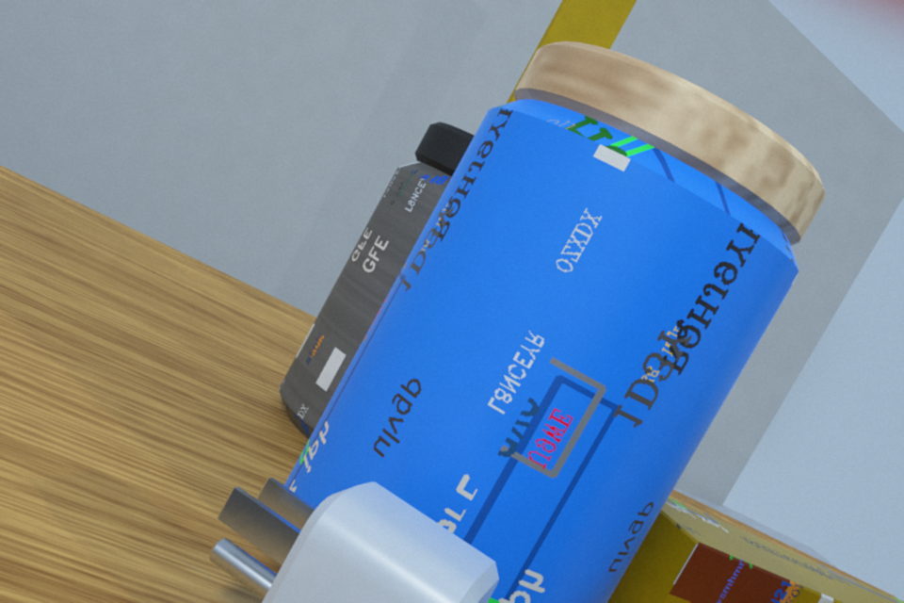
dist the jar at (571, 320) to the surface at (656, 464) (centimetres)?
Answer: 3.9 cm
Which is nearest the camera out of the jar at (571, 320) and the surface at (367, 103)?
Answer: The jar at (571, 320)
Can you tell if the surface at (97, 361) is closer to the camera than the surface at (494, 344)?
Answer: No
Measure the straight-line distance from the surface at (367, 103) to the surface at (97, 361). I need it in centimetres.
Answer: 357.0 cm
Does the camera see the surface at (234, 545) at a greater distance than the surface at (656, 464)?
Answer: No
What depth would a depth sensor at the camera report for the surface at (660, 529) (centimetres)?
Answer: 28.5 cm
